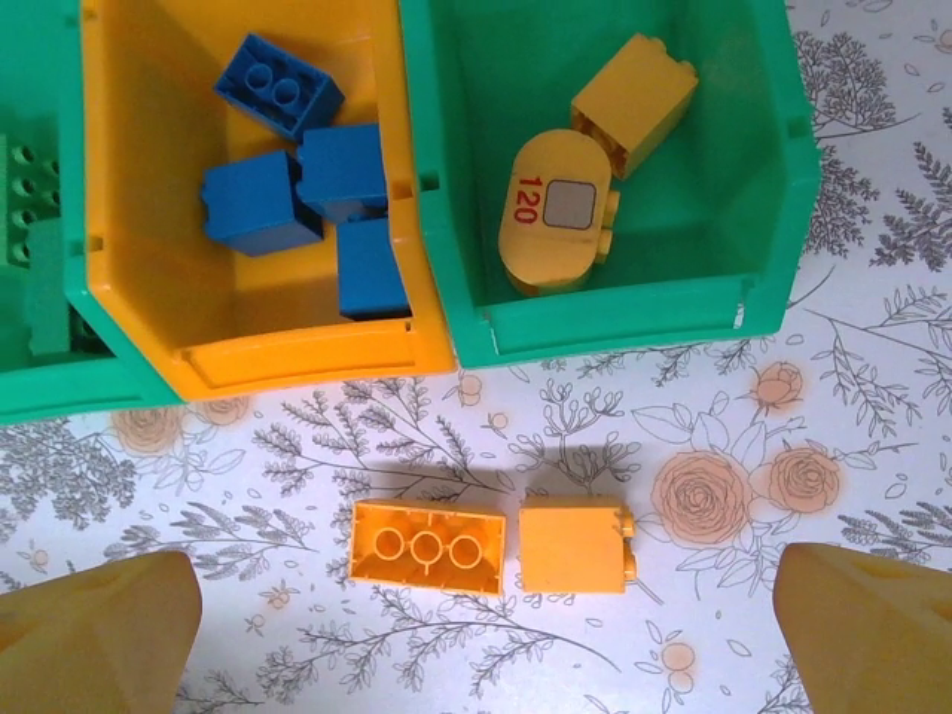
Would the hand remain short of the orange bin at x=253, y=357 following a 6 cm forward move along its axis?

Yes

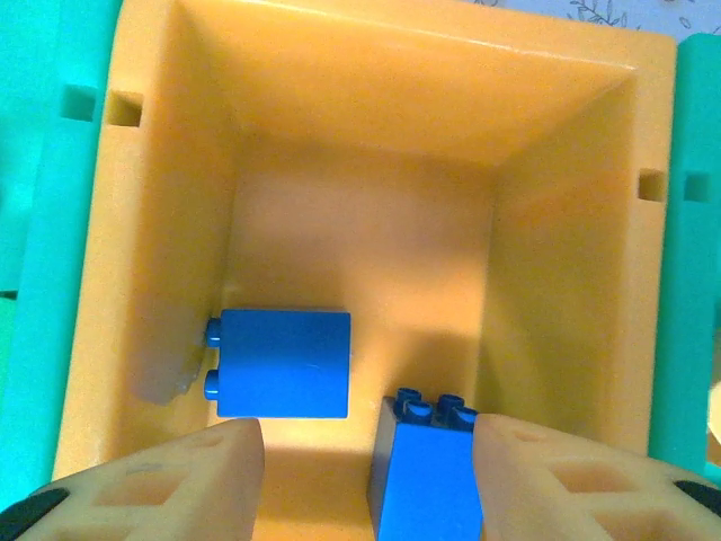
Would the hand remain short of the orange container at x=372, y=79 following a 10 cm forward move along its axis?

No

